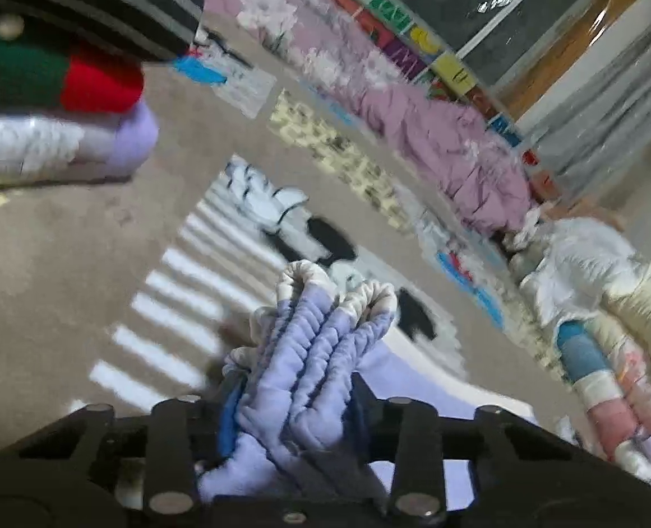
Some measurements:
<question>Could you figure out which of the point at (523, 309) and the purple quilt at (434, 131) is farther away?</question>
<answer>purple quilt at (434, 131)</answer>
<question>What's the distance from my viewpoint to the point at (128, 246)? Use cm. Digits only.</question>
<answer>19.2</answer>
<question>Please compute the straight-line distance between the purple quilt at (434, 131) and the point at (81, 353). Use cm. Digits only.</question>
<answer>137.0</answer>
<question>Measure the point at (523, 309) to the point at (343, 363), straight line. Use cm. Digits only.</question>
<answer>97.8</answer>
